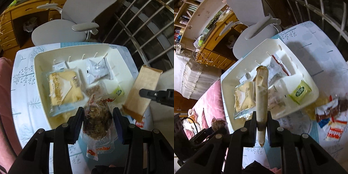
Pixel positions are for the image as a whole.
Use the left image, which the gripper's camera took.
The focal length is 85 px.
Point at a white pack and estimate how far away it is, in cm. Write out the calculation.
Location: (97, 72)
Edge pixels: (86, 72), (109, 68)
Span in pixels = √((109 − 86)² + (72 − 68)²) = 23 px
Physical span ≈ 8.7 cm
Distance = focal length × physical span / span in pixels = 85 × 8.7 / 23 = 32.2 cm
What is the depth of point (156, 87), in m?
0.371
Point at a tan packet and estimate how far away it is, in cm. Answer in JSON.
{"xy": [139, 101], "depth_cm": 17.8}
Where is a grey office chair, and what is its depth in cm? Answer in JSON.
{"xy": [64, 28], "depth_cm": 60.3}
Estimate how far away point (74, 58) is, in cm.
31.4
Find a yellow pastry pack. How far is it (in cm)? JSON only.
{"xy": [63, 88], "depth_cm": 22.9}
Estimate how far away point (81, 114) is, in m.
0.099
